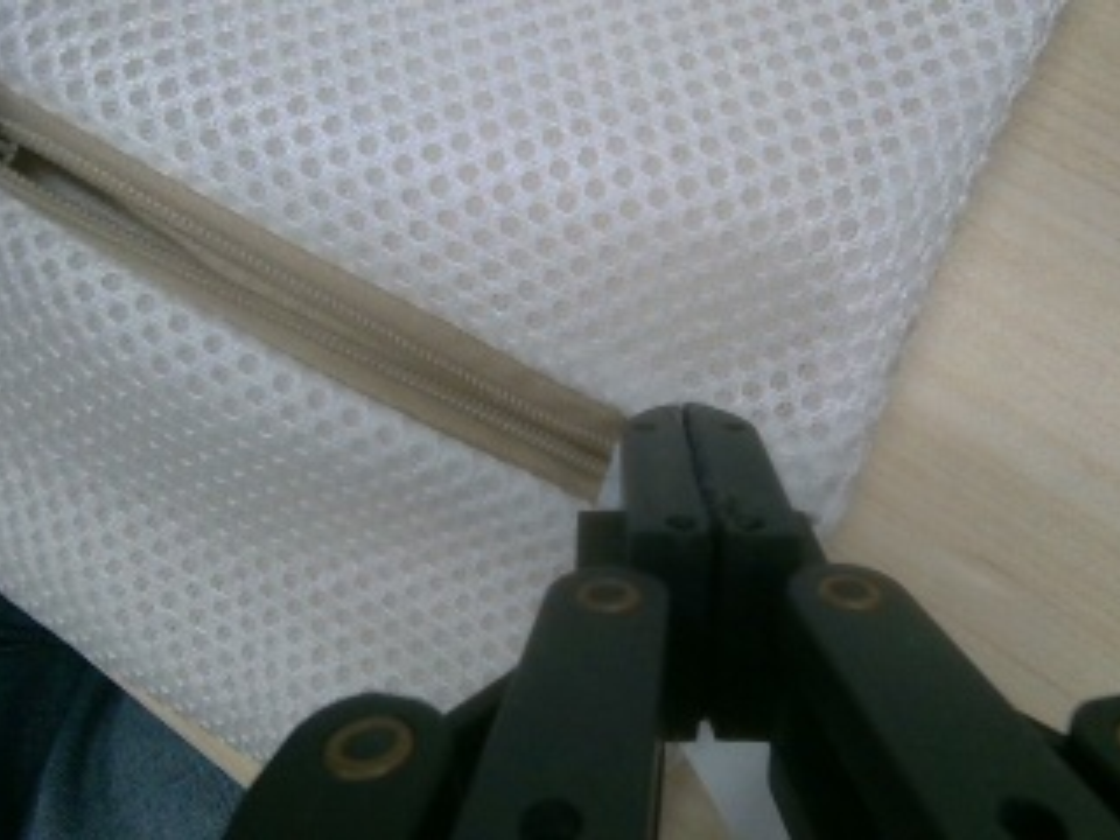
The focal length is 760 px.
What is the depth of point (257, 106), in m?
0.119
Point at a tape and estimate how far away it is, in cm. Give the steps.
Location: (309, 309)
Edges: (203, 305), (248, 222)
Apparent span = sqrt((248 - 203)^2 + (305 - 222)^2) = 94 px
Real span: about 1.5 cm
Distance = focal length * real span / apparent span = 760 * 1.5 / 94 = 12.1 cm
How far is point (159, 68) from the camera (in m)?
0.121
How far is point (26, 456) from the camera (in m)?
0.126
